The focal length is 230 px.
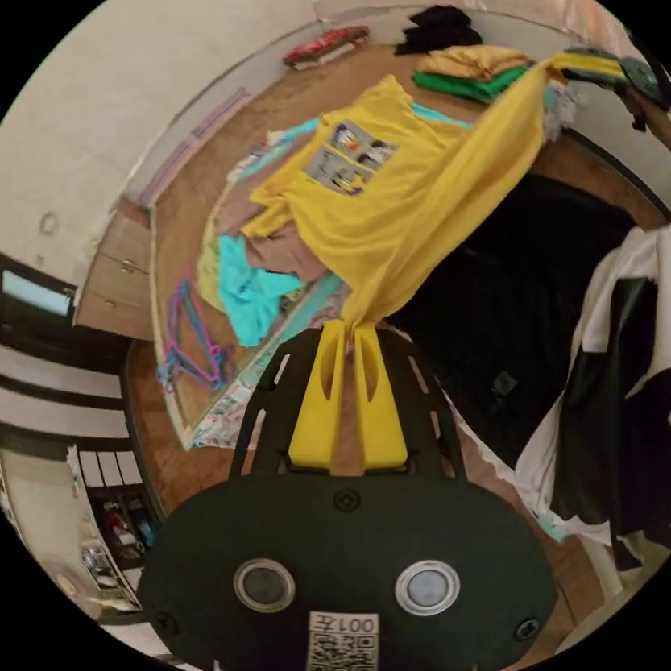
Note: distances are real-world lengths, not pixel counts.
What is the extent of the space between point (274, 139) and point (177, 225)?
720 mm

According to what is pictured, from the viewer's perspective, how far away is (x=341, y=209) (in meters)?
0.401

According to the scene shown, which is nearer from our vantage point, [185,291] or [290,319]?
[290,319]

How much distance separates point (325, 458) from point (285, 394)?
2.9 cm

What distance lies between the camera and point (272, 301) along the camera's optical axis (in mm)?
465

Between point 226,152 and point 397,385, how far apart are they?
1517mm

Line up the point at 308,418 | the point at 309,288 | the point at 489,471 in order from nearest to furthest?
the point at 308,418, the point at 309,288, the point at 489,471

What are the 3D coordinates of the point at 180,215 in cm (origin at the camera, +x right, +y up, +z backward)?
(-90.2, 66.2, -100.8)

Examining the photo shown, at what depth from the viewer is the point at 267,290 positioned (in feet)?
1.472

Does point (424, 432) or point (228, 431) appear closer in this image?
point (424, 432)

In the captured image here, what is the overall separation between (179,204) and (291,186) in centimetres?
116.2

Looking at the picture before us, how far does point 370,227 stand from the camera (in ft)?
1.194

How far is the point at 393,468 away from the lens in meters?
0.061

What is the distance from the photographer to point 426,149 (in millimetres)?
340

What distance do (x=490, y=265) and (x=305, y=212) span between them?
0.368m

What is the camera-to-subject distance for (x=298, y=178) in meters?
0.477

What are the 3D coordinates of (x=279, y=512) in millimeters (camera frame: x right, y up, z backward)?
(-15, -44, -45)

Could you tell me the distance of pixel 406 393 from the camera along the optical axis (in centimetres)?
8.0

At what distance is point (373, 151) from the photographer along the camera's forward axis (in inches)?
16.40

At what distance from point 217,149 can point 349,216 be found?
4.780ft

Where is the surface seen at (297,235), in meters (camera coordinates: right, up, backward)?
(-0.083, 0.211, -0.450)

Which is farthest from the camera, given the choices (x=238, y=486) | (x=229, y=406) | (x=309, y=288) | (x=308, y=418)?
(x=229, y=406)

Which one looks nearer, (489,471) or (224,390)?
(224,390)
